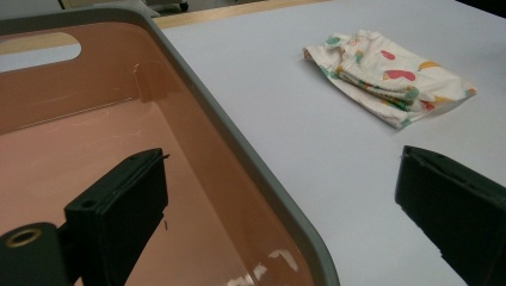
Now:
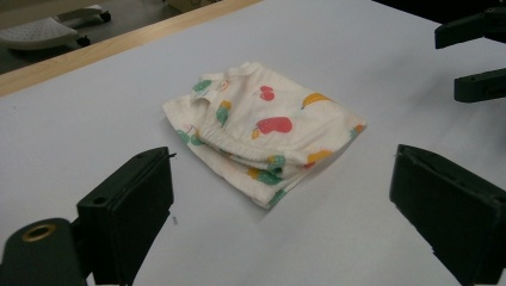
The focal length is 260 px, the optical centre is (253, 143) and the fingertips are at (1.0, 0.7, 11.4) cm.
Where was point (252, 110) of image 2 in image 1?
[378, 63]
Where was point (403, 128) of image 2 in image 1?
out of view
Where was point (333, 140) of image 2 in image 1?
[451, 93]
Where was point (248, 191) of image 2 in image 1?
[384, 112]
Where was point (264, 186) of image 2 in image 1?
[398, 110]
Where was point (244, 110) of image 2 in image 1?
[372, 61]
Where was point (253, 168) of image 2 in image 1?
[387, 98]
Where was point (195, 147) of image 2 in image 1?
[333, 80]
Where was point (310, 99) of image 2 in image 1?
[426, 65]
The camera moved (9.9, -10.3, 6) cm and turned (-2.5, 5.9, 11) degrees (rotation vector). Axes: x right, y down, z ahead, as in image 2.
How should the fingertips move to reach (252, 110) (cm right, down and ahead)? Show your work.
Same point in image 1: (378, 63)
Lens distortion: small
With the camera's turn undone = (378, 63) rotated by (2.5, -5.9, -11) degrees = (330, 34)
Disparity in x = 330 − 252 = 78 px
Pixels from centre = 330 − 253 = 77 px
Depth = (focal length × move right − pixels from centre × move ahead) / disparity = (260 × 9.9 − 77 × 6) / 78 = (2574 − 462) / 78 = 2112 / 78 = 27.1 cm
Right of the camera = (x − centre x) × depth / focal length = (252 − 253) × 27.1 / 260 = -0.1 cm
Down from the camera = (y − centre y) × depth / focal length = (110 − 143) × 27.1 / 260 = -3.4 cm
Offset = (right, down, depth) − fingertips = (-0.1, -3.4, 27.1) − (1.0, 0.7, 11.4) = (-1.1, -4.1, 15.7) cm
Would closing now pinch that exact spot? no
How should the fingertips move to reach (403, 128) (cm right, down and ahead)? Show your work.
Same point in image 1: out of view, so can't triangulate
Depth ≈ 27.0 cm
Right of the camera ≈ 15.8 cm
Down from the camera ≈ -1.6 cm
Offset = (right, down, depth) − fingertips = (15.8, -1.6, 27.0) − (1.0, 0.7, 11.4) = (14.8, -2.3, 15.6) cm
Would closing now pinch that exact spot? no
